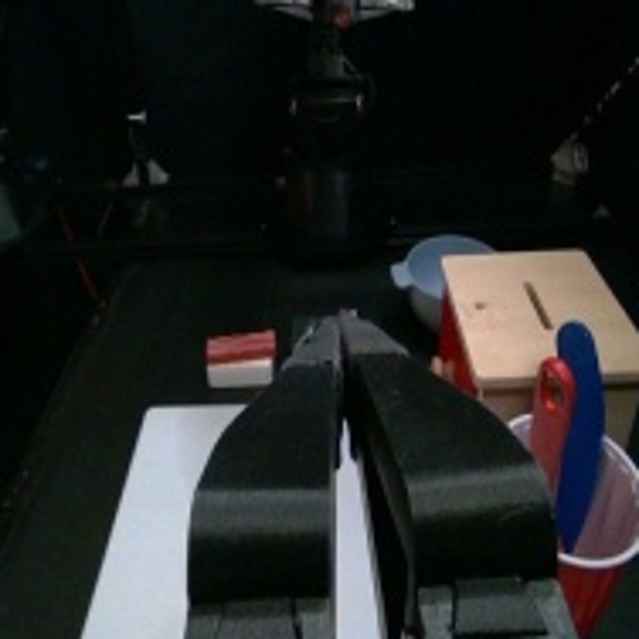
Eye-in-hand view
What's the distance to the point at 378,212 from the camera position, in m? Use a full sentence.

The point at 378,212 is at a depth of 0.775 meters.

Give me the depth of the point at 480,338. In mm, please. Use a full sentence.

Seen from the camera, the point at 480,338 lies at a depth of 457 millimeters.

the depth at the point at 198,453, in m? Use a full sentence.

Relative to the camera, the point at 198,453 sits at a depth of 0.536 meters.

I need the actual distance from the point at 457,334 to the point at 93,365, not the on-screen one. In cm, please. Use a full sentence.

The point at 457,334 and the point at 93,365 are 42.9 centimeters apart.

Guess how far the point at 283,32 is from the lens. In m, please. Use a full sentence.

The camera is separated from the point at 283,32 by 0.843 meters.

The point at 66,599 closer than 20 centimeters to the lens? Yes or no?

no

